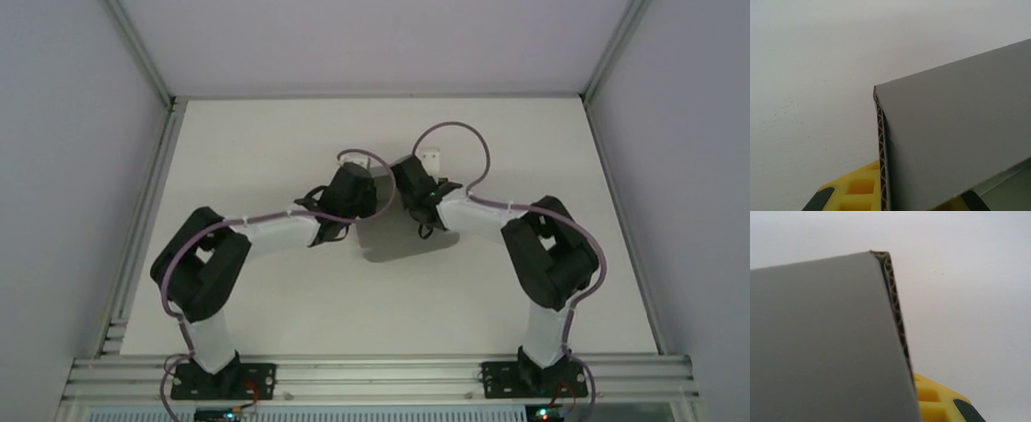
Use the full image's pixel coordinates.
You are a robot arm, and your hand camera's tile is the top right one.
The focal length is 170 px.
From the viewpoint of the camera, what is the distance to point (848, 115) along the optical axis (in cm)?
17.7

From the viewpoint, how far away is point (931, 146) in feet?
0.26

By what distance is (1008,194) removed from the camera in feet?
0.53

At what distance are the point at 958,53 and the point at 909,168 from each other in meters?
0.21

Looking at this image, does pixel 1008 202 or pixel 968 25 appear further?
pixel 968 25

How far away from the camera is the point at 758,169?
146 millimetres

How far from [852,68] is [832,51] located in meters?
0.03

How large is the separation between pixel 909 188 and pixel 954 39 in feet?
0.77

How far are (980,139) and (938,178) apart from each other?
0.03 meters

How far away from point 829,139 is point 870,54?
0.11 metres

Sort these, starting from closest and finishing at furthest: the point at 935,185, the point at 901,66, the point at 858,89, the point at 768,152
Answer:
the point at 935,185 < the point at 768,152 < the point at 858,89 < the point at 901,66

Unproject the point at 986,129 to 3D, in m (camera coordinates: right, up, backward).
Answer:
(0.049, -0.012, -0.086)

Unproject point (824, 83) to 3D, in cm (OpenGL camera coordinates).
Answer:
(-7.1, 2.4, -18.8)

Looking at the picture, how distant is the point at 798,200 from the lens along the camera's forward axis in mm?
142

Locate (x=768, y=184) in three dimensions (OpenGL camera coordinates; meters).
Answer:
(-0.102, -0.066, -0.143)

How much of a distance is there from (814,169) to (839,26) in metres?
0.17

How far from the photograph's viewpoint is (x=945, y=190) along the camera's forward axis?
2.60 inches

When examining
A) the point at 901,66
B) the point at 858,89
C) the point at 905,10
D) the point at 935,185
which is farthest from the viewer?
the point at 905,10

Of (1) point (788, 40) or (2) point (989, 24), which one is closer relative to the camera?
(1) point (788, 40)

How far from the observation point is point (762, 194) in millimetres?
140

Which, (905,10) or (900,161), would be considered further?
(905,10)

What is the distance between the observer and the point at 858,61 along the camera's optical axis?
0.21 metres

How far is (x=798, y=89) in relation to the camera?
180 mm
